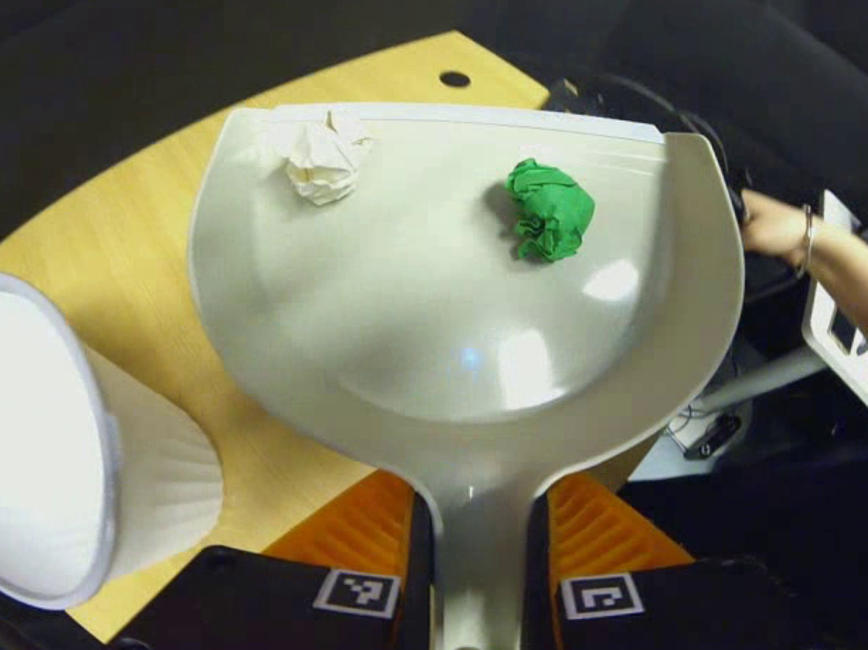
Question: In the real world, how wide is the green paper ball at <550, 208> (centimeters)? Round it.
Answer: 3 centimeters

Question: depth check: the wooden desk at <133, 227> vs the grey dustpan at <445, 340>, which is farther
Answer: The wooden desk

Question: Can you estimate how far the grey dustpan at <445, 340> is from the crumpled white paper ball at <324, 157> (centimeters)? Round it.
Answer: 9 centimeters

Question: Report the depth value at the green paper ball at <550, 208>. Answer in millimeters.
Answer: 164 millimeters

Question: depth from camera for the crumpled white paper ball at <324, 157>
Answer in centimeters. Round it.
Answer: 16 centimeters

